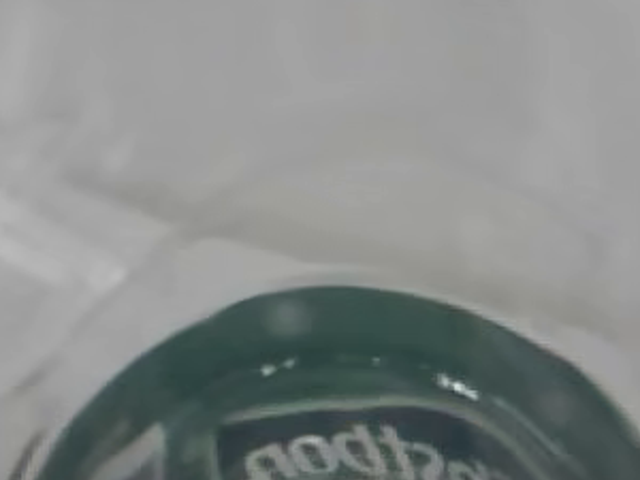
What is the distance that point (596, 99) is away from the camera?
0.38 meters

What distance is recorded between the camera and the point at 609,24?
366mm

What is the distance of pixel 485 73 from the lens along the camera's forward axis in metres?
0.38

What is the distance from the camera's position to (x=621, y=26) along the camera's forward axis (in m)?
0.36

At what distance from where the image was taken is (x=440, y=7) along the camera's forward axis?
14.83 inches

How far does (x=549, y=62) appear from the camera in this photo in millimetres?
375
